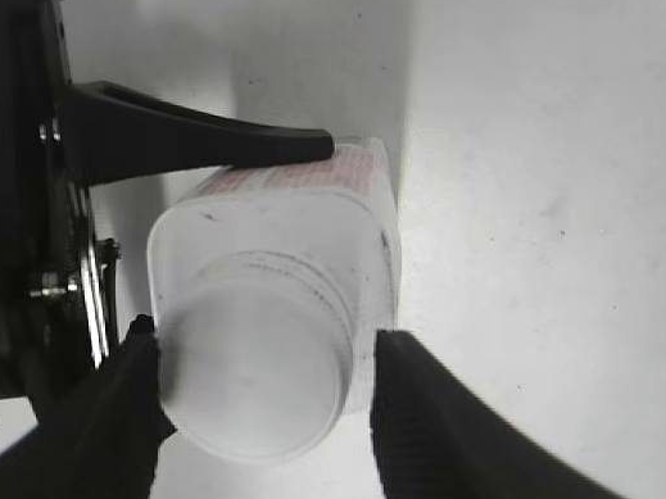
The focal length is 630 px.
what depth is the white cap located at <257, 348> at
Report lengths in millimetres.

110 millimetres

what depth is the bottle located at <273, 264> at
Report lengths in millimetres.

121 millimetres

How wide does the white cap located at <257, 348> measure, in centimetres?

3.5 centimetres

